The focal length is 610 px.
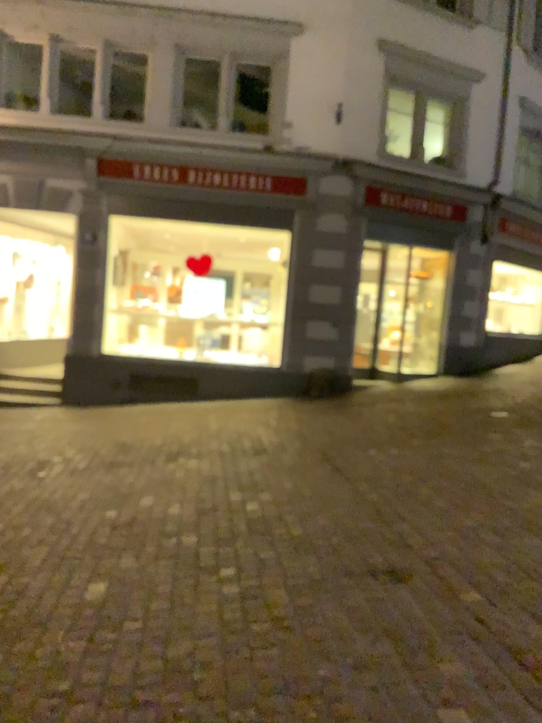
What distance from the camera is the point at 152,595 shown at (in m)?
2.81

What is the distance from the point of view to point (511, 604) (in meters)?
2.61

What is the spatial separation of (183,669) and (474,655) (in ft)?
3.49

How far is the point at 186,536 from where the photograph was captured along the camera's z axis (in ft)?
11.7

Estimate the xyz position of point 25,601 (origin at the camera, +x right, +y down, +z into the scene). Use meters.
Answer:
(-1.13, 1.14, 2.80)

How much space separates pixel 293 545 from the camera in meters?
3.36

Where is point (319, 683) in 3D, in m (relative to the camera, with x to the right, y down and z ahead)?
(0.17, 1.13, 2.08)

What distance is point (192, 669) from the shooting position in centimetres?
220

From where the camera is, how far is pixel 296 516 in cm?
383

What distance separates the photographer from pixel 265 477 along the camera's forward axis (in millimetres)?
4816

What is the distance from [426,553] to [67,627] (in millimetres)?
1794

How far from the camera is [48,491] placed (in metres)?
4.66

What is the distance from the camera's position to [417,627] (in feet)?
8.00

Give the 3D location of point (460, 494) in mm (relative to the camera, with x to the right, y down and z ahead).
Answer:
(1306, 966, 4168)

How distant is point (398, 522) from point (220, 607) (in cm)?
141
